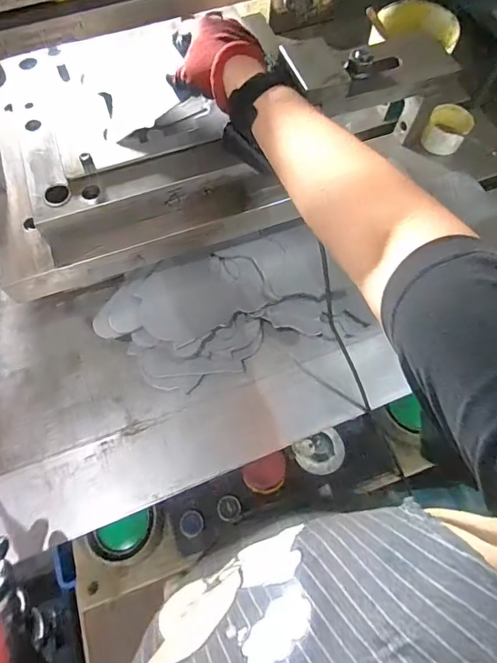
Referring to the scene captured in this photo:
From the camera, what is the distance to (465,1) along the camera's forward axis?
203.7cm

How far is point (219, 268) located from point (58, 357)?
24.7cm

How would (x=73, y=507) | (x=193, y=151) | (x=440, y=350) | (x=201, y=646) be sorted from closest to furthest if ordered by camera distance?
(x=440, y=350), (x=201, y=646), (x=193, y=151), (x=73, y=507)

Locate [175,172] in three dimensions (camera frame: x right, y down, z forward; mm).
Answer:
(-80, -174, 461)

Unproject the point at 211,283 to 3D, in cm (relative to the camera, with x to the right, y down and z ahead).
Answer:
(-5.0, -6.7, 57.7)

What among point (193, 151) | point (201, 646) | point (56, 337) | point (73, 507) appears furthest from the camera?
point (56, 337)

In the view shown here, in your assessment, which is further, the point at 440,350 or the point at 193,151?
the point at 193,151

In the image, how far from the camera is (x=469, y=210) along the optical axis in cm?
71.0

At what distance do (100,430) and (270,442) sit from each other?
21.6cm

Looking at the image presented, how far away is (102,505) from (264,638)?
333 millimetres

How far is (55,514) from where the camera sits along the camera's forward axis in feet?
1.769

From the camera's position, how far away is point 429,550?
0.812ft

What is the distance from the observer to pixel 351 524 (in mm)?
307

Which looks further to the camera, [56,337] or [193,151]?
[56,337]

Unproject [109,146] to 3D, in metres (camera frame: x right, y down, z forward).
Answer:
(-0.158, -0.211, 0.469)

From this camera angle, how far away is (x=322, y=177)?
13.06 inches

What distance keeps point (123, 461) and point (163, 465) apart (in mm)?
49

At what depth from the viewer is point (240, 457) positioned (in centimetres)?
59.7

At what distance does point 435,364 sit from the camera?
268 mm

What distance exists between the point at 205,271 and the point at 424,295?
0.351m

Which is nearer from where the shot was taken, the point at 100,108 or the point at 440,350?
the point at 440,350

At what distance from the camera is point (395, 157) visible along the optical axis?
2.429 feet

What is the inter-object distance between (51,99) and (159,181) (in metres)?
0.190
